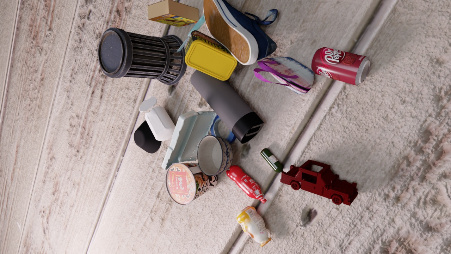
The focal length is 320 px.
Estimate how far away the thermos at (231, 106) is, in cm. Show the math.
Opposite edges: (196, 70), (255, 135)
True size parallel to the image plane ≈ 24.7 cm
Size in the image = √((255 − 196)² + (135 − 70)²) = 88 px
Distance = focal length × true size / size in the image = 320 × 24.7 / 88 = 89.8 cm
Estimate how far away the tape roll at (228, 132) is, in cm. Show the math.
Opposite edges: (213, 119), (233, 142)
True size parallel to the image plane ≈ 9.0 cm
Size in the image = √((233 − 213)² + (142 − 119)²) = 30 px
Distance = focal length × true size / size in the image = 320 × 9.0 / 30 = 96.0 cm
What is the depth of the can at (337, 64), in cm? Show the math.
Opposite edges: (312, 58), (368, 72)
True size parallel to the image plane ≈ 12.8 cm
Size in the image = √((368 − 312)² + (72 − 58)²) = 58 px
Distance = focal length × true size / size in the image = 320 × 12.8 / 58 = 70.6 cm
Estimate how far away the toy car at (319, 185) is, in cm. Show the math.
Opposite edges: (281, 172), (355, 198)
True size parallel to the image plane ≈ 18.4 cm
Size in the image = √((355 − 281)² + (198 − 172)²) = 78 px
Distance = focal length × true size / size in the image = 320 × 18.4 / 78 = 75.5 cm
